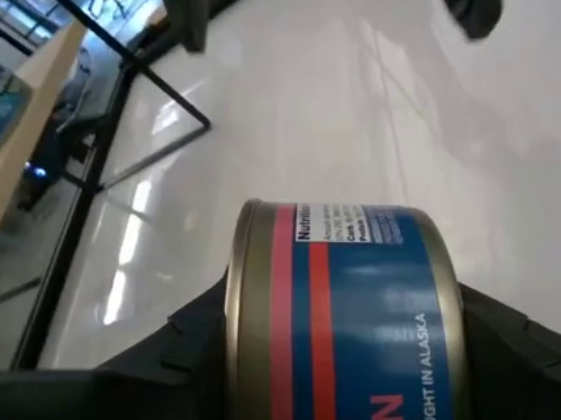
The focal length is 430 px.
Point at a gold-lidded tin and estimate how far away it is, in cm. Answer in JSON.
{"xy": [345, 310], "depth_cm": 8.1}
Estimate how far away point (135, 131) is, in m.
0.542
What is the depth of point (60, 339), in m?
0.415
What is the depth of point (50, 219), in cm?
279.7
